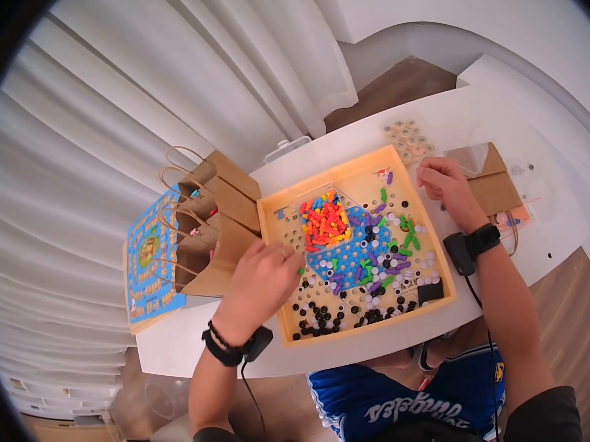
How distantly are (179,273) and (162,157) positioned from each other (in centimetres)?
54.4

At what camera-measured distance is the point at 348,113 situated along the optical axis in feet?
4.320

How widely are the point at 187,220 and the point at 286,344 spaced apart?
285mm

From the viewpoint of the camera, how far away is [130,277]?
1.569 feet

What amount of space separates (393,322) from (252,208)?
335mm

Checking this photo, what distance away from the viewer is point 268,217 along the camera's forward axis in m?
0.489

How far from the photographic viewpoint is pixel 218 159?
0.415m

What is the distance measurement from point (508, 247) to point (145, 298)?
2.449 ft

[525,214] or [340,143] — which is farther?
[340,143]

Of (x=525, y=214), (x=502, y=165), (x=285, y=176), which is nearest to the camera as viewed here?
(x=525, y=214)

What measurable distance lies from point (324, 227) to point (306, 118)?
2.400 ft

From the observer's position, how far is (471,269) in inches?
10.50

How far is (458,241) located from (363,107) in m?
1.242

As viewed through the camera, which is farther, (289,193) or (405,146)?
(289,193)

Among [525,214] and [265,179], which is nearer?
[525,214]

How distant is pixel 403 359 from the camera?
2.224 ft

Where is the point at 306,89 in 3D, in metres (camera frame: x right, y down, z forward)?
(0.037, -0.569, 0.862)

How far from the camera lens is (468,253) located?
0.269 metres

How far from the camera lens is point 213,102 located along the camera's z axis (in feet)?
2.304

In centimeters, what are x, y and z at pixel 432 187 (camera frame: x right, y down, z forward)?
(22.3, -5.8, 32.0)

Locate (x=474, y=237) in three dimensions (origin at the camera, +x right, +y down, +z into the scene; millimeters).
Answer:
(267, 21, 262)

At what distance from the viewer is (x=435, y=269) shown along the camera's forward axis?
0.312 metres

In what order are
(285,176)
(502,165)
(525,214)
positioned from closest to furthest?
1. (525,214)
2. (502,165)
3. (285,176)
